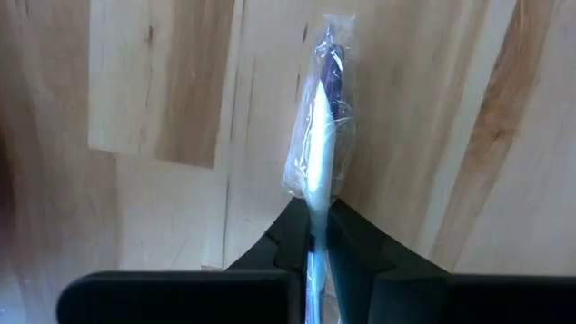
in the picture how much farther away the point at (312, 299) is than the point at (149, 289)
(A) 11.8 centimetres (B) 3.4 centimetres (C) 22.1 centimetres (D) 6.3 centimetres

D

how far the point at (43, 49) from the point at (149, 289)
(A) 7.0 centimetres (B) 10.0 centimetres

B

Now find how far the point at (228, 75) is from the point at (402, 48).
(A) 5.7 centimetres (B) 11.6 centimetres

A

How far off is the point at (45, 147) from whoever took this picture?
(A) 10.1 centimetres (B) 14.9 centimetres (C) 6.8 centimetres

A

Could you tell me how far apart the point at (45, 147) and the point at (312, 299) really are?
(A) 10.5 centimetres (B) 5.7 centimetres

A

what depth is the point at (402, 48) at
(A) 5.6 centimetres (B) 9.5 centimetres (C) 3.3 centimetres

B

